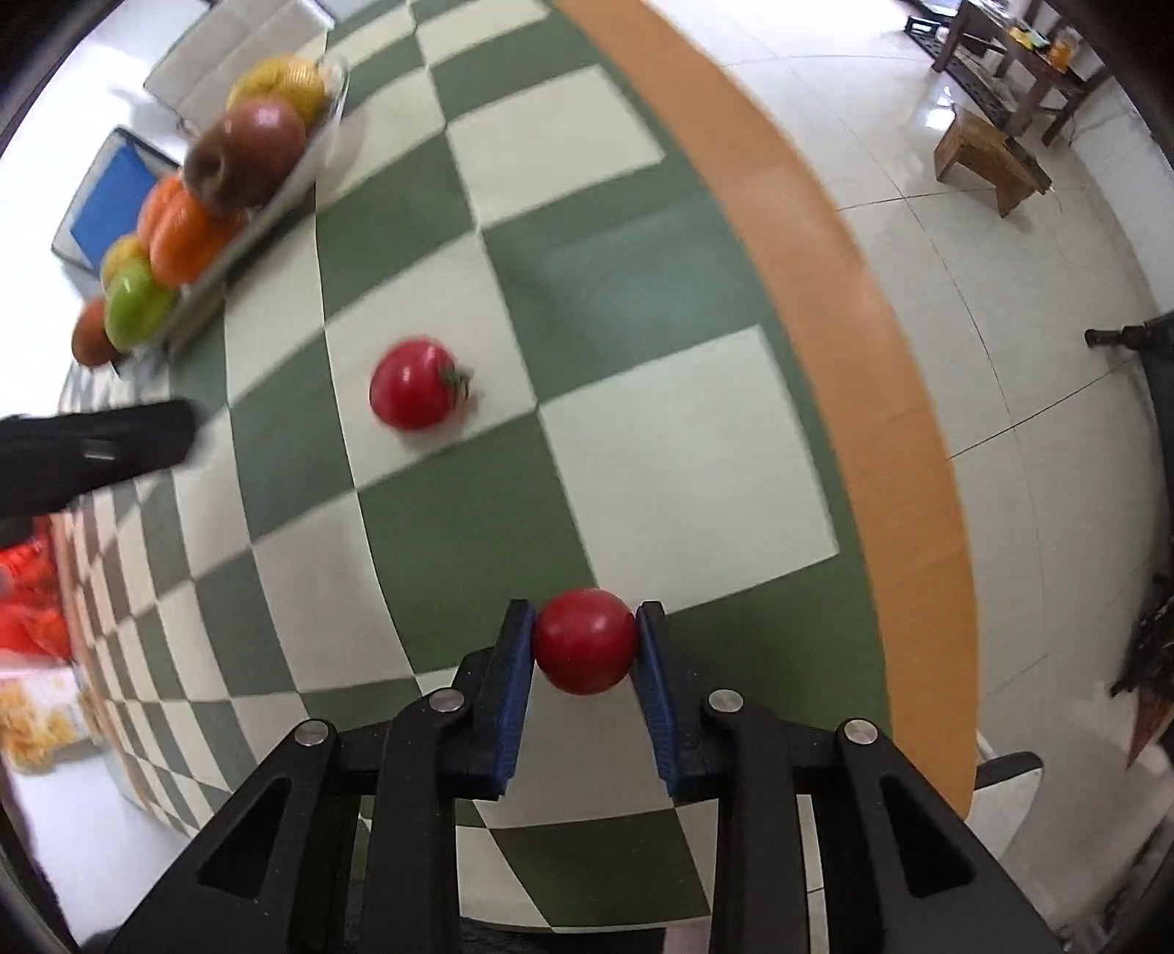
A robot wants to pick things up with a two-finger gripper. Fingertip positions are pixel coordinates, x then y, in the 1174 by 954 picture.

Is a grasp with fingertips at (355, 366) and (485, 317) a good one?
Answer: No

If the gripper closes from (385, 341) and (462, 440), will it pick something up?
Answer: Yes

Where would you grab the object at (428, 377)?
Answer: [[395, 460], [448, 318]]

